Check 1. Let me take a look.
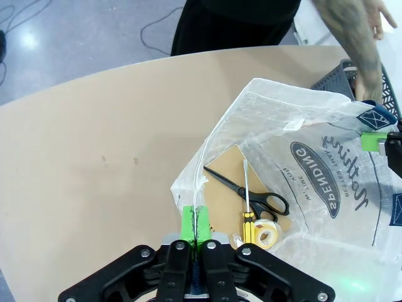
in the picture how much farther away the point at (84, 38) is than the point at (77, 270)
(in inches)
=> The point at (84, 38) is more remote from the camera than the point at (77, 270) by 38.9 in.
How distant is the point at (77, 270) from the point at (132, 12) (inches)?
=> The vector from the point at (132, 12) to the point at (77, 270) has a length of 70.5 in.
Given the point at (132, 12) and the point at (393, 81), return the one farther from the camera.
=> From the camera's viewpoint, the farther of the point at (132, 12) and the point at (393, 81) is the point at (132, 12).
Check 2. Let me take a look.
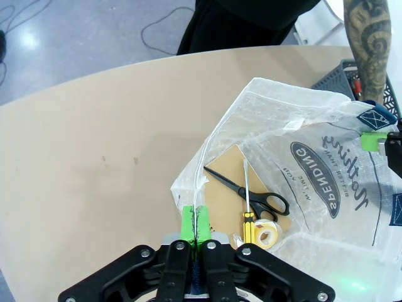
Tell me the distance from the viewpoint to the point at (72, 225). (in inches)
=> Looking through the camera, the point at (72, 225) is about 14.1 in away.
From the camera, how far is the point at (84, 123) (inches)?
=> From where the picture was taken, the point at (84, 123) is about 15.2 in away.
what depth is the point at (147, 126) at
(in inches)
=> The image puts the point at (147, 126) at a depth of 16.3 in.
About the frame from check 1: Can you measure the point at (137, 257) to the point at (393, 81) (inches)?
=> The point at (137, 257) and the point at (393, 81) are 62.8 in apart.
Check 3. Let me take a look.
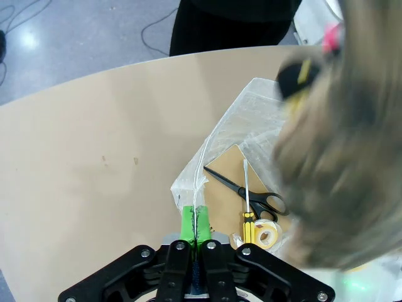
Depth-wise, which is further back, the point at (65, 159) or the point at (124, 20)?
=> Of the point at (65, 159) and the point at (124, 20), the more remote from the camera is the point at (124, 20).
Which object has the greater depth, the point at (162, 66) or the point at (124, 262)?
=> As for the point at (162, 66) and the point at (124, 262), the farther away is the point at (162, 66).
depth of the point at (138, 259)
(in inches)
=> Measured from the camera, the point at (138, 259) is 3.8 in away.
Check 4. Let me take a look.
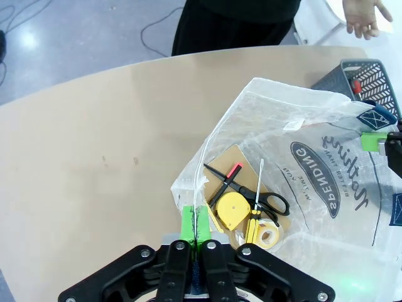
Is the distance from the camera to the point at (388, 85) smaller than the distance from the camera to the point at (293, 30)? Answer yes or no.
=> Yes.
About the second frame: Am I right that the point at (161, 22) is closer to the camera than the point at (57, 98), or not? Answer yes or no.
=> No.
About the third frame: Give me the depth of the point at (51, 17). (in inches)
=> The distance from the camera to the point at (51, 17) is 50.9 in.
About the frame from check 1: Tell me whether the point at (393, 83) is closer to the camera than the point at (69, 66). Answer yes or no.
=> Yes.
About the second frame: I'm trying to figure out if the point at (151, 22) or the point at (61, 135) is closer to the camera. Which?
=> Depth-wise, of the point at (151, 22) and the point at (61, 135), the nearer is the point at (61, 135).
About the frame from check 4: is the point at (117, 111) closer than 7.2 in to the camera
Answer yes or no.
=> No.
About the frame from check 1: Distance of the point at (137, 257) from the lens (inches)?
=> The point at (137, 257) sits 3.8 in from the camera.
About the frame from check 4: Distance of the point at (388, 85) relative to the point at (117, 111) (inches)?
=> The 3D distance between the point at (117, 111) and the point at (388, 85) comes to 25.5 in.
